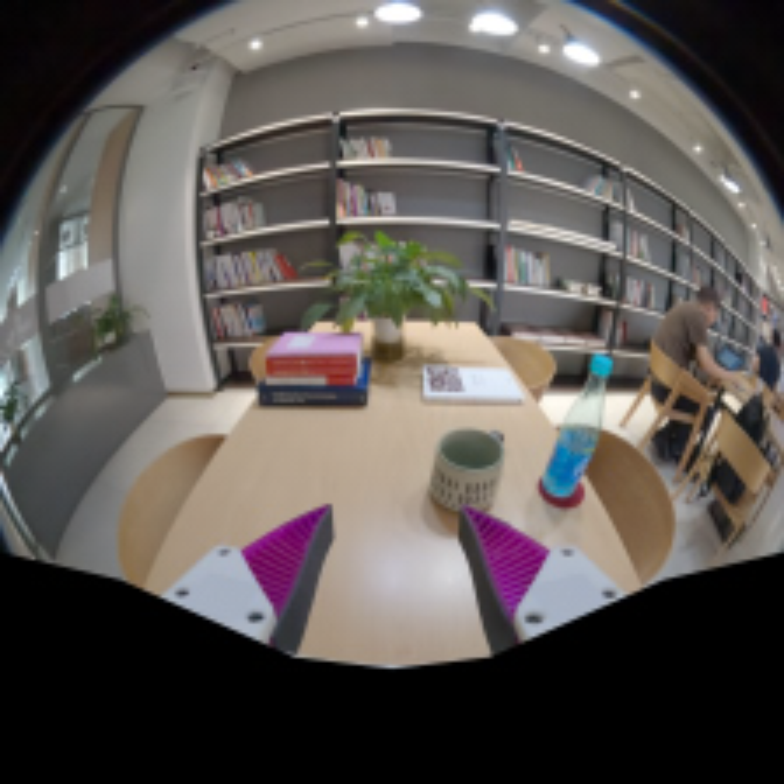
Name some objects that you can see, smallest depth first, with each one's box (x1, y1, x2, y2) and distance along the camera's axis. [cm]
clear water bottle: [542, 354, 612, 500]; 36.1 cm
red coaster: [539, 480, 584, 508]; 40.4 cm
green ceramic mug: [430, 430, 504, 511]; 46.4 cm
book: [259, 360, 371, 406]; 65.2 cm
white booklet: [424, 364, 525, 406]; 72.6 cm
green potted plant: [301, 231, 494, 357]; 73.4 cm
wooden chair: [248, 336, 276, 385]; 92.4 cm
wooden chair: [490, 336, 556, 402]; 107.5 cm

